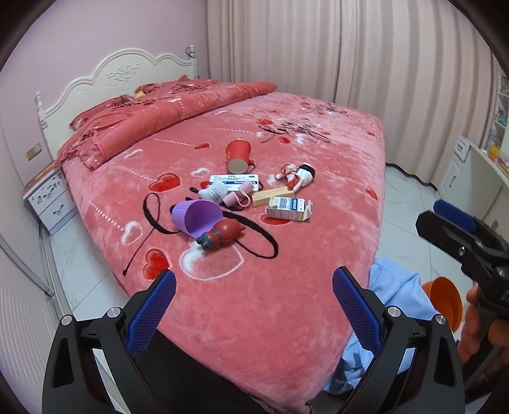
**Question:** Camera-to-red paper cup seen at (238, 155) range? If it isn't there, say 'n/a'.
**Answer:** Roughly 0.465 metres.

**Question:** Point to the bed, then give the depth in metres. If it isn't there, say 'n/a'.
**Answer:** (318, 150), 0.609 metres

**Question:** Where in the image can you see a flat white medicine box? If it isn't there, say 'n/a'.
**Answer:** (235, 182)

